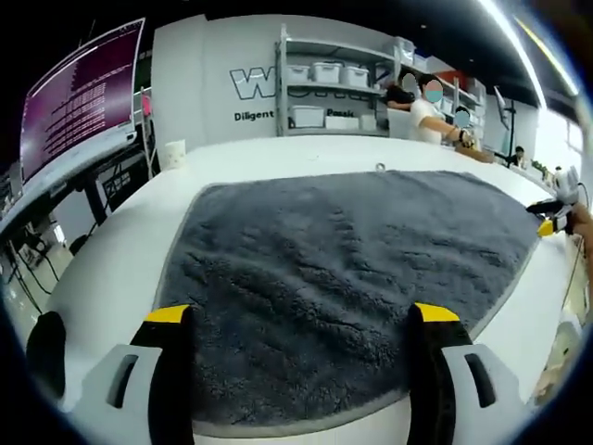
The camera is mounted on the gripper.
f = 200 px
I'd like to know which is nearer the camera: pixel 249,88 or pixel 401,289. -> pixel 401,289
I'd like to know which is nearer the camera: pixel 314,188 or pixel 411,243. -> pixel 411,243
I'd like to know which is nearer the camera: pixel 386,380 or pixel 393,146. -> pixel 386,380
What is the true 3D distance from pixel 411,243 to pixel 386,380? [millimetres] -> 133 mm
